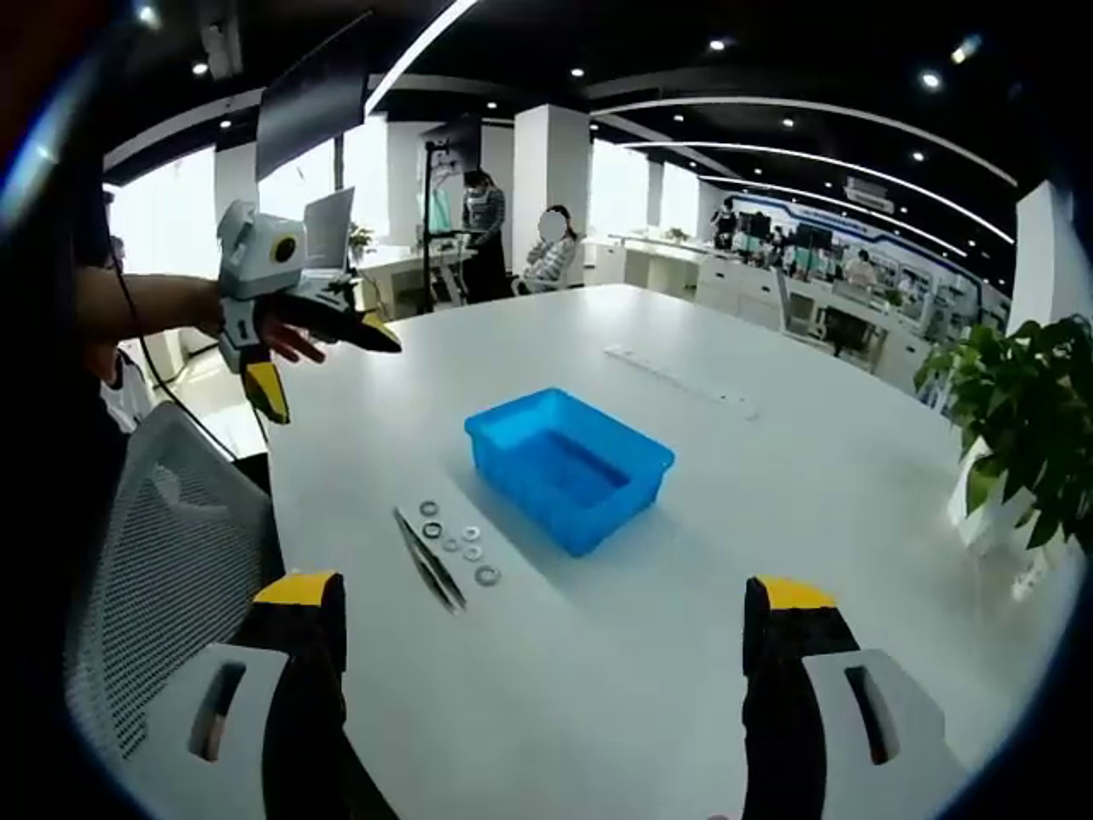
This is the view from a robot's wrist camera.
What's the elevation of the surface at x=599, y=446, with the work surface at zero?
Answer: Its height is 19 mm.
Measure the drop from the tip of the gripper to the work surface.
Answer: The drop is 120 mm.
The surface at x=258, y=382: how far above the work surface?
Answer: Its height is 149 mm.
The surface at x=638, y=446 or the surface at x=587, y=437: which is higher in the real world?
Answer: The surface at x=638, y=446 is higher.
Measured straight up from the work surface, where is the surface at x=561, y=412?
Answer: Its height is 31 mm.
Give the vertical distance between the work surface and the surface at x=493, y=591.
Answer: Its height is 0 mm.
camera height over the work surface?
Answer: The camera is at 238 mm.
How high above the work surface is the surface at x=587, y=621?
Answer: Its height is 0 mm.
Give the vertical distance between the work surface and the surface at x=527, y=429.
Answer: Its height is 16 mm.
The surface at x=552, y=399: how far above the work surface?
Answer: It's 42 mm up.
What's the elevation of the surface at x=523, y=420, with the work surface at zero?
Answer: Its height is 29 mm.
